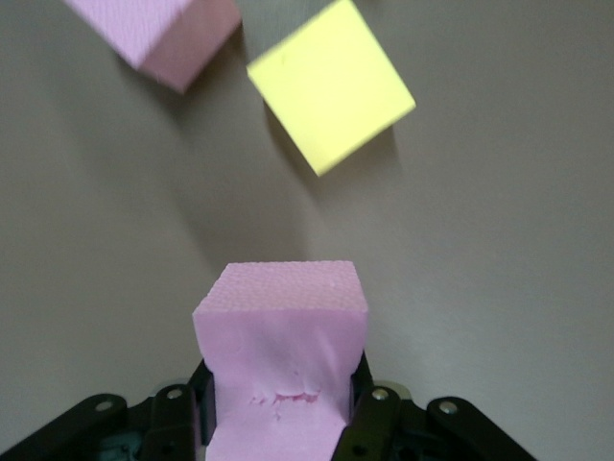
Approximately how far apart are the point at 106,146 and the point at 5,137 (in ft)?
0.220

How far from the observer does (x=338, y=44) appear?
178 millimetres

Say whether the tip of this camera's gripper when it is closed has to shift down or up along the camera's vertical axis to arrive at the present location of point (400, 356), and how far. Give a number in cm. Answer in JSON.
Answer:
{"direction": "down", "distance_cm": 2.6}

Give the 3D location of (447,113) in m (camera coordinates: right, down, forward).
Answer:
(0.089, -0.078, 0.240)

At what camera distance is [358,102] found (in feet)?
0.597

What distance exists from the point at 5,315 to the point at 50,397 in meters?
0.069

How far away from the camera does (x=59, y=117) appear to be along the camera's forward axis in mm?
243

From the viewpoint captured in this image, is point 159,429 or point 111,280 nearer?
point 159,429

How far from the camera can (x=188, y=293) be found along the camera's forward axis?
0.261 meters

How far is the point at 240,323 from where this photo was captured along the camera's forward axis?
121 millimetres

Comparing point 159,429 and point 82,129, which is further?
point 82,129

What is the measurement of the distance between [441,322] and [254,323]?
18.4cm

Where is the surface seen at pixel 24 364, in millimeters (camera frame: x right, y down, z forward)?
(-210, 95, 271)

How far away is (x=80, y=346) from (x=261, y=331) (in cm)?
21.7

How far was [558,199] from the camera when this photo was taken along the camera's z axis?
0.248 m

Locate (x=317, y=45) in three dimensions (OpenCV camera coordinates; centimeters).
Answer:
(0.3, -9.1, 17.8)

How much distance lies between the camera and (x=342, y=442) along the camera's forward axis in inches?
3.41

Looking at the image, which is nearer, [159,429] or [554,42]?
[159,429]

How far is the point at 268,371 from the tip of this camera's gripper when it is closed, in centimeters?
4.3

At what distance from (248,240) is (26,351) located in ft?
0.606

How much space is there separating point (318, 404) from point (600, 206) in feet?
0.790

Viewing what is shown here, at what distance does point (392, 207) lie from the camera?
0.822 ft

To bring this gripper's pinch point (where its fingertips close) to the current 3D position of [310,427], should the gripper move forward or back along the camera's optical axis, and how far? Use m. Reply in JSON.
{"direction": "back", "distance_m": 0.035}

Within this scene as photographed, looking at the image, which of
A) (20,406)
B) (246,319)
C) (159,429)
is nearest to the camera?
(159,429)

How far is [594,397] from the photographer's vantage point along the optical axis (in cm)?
27.1

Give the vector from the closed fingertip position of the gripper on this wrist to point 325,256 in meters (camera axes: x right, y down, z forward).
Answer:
(0.021, -0.047, 0.092)

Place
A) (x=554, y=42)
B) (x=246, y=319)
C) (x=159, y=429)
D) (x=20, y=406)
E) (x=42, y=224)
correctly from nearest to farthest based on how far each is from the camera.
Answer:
(x=159, y=429), (x=246, y=319), (x=554, y=42), (x=42, y=224), (x=20, y=406)
